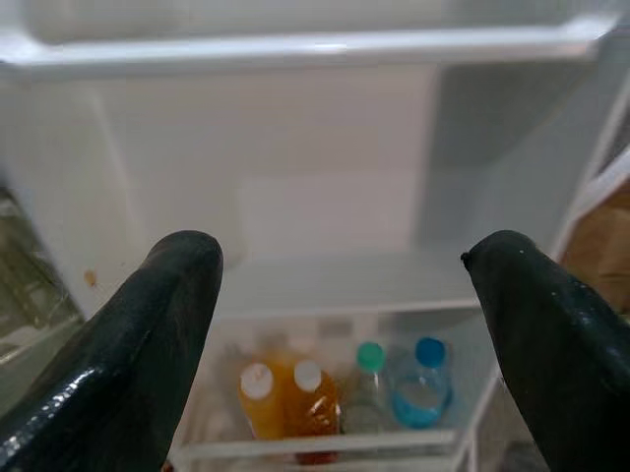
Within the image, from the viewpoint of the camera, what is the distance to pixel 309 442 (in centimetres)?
45.2

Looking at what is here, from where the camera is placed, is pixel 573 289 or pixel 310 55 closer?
pixel 573 289

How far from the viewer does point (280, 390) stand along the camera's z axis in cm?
46.4

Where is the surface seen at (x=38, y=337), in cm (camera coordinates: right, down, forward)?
(-32.2, 12.2, 45.9)

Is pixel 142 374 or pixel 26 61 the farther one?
pixel 26 61

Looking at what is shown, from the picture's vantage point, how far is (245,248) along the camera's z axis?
324 mm

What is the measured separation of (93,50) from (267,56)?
0.260ft

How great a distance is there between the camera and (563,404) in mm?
67

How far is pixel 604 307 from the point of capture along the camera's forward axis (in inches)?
2.66

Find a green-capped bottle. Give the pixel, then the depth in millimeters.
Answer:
(369, 367), 429 millimeters

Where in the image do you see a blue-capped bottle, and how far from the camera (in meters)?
(423, 382), 0.424 meters

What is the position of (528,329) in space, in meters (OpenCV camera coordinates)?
(0.043, 0.019, 0.077)

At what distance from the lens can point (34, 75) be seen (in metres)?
0.17

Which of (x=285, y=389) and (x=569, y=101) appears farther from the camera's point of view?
(x=285, y=389)

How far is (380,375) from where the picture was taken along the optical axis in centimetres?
45.3

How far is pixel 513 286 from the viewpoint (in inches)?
3.30

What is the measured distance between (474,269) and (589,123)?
0.624 feet

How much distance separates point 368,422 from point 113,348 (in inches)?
17.76

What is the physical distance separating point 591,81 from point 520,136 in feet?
0.15
